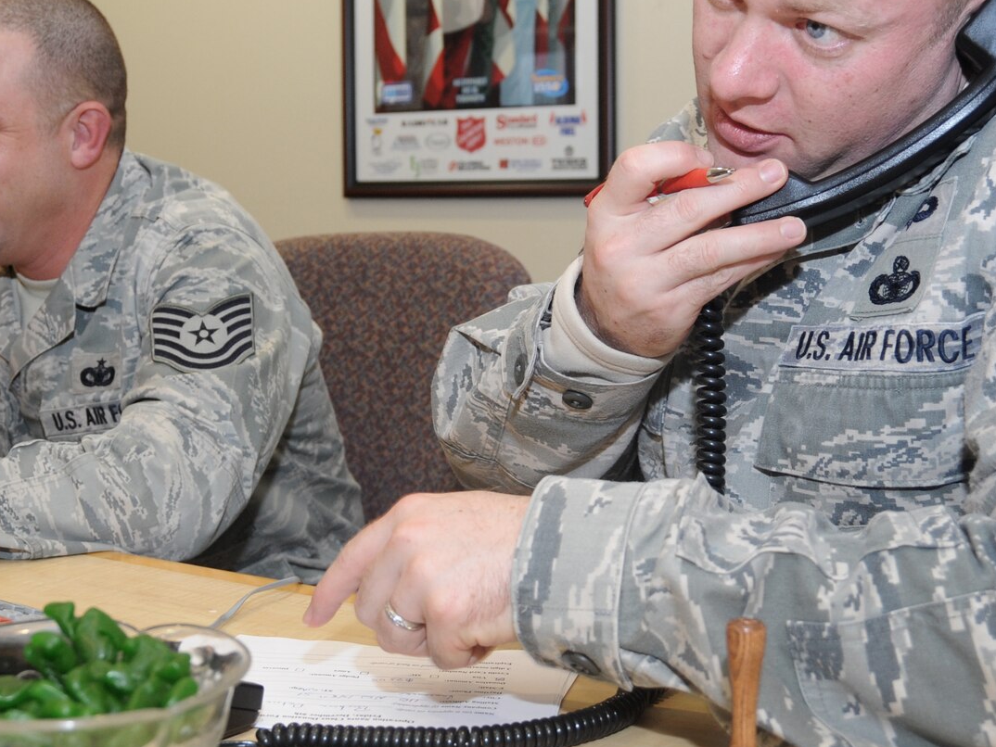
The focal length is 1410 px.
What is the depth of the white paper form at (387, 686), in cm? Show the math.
Edges: (243, 680), (575, 680)
Real span ≈ 23.3 cm
Span in pixels = 575 − 243 = 332 px
Distance from the camera = focal length × real span / span in pixels = 1410 × 23.3 / 332 = 99.0 cm
